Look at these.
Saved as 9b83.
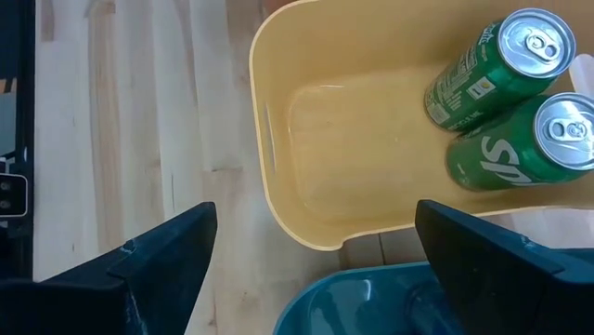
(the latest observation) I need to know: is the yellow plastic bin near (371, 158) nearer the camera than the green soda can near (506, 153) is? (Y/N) N
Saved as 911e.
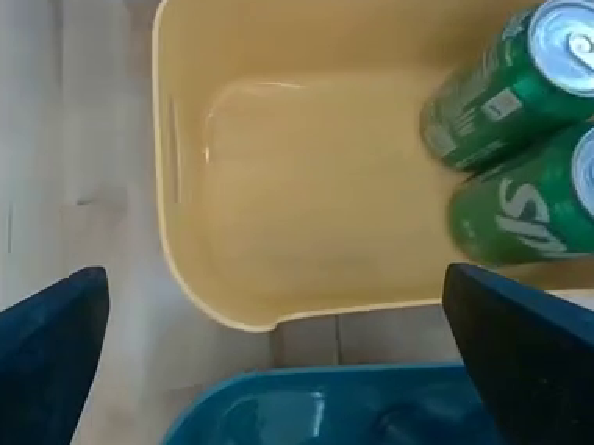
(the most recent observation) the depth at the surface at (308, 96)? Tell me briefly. Around 35.7 centimeters.
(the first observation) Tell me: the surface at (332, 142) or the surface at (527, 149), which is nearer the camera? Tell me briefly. The closer one is the surface at (527, 149).
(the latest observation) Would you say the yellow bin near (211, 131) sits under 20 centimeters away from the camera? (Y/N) N
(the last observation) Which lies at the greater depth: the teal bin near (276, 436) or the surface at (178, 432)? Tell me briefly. the teal bin near (276, 436)
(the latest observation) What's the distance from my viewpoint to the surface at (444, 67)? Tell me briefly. Approximately 36.6 centimeters.
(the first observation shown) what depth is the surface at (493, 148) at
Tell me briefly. The depth is 23.6 centimeters.
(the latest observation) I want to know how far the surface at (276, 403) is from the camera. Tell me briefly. Approximately 32.1 centimeters.
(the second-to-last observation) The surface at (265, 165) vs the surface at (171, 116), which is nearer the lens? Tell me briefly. That's the surface at (265, 165).
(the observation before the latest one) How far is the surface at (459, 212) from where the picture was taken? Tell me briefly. Roughly 9.3 centimeters.
